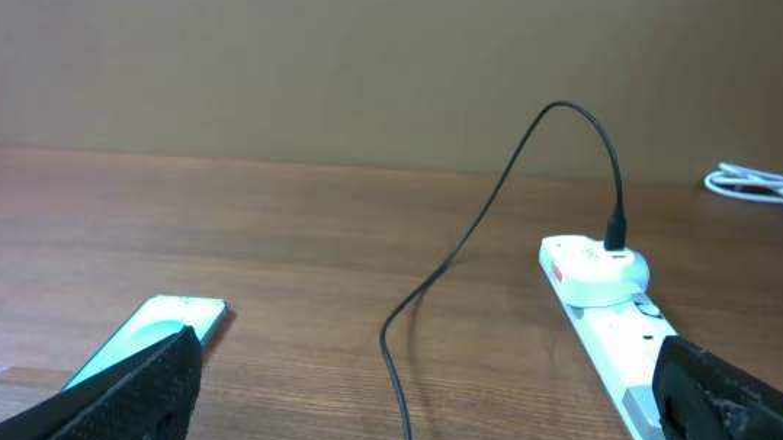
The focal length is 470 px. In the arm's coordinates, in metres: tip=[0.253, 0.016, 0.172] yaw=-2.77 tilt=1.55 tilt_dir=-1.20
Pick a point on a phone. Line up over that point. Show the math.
Phone: at (166, 314)
Spot straight below the gripper: below the image
Gap right in the image ≈ -0.200 m
Gap up in the image ≈ 0.212 m
Image right, in the arm's axes = (cos(yaw), sin(yaw)) = (cos(-2.77), sin(-2.77)) = (-0.932, -0.363)
Image up, in the arm's axes = (-sin(yaw), cos(yaw)) = (0.363, -0.932)
Move = gap right × image right + gap up × image up = -0.200 × (-0.932, -0.363) + 0.212 × (0.363, -0.932) = (0.263, -0.125) m
New position = tip + move = (0.253, 0.016) + (0.263, -0.125) = (0.516, -0.109) m
Distance to move = √(0.263² + (-0.125)²) = 0.291 m
Lined up already (within 0.02 m)? 0.291 ≥ 0.02, so no
